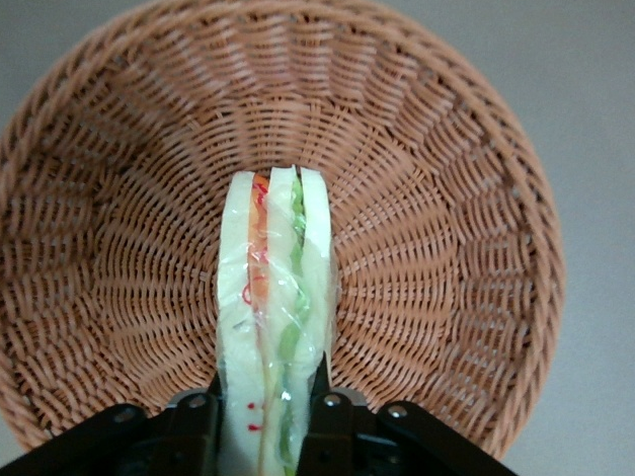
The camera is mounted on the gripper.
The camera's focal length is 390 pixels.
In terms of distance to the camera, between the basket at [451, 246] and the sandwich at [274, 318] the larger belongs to the basket.
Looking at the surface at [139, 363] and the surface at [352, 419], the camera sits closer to the surface at [352, 419].
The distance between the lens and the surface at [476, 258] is 22 cm.
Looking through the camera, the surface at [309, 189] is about 18 cm away.
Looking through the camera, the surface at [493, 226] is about 21 cm away.
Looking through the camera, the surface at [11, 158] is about 19 cm away.
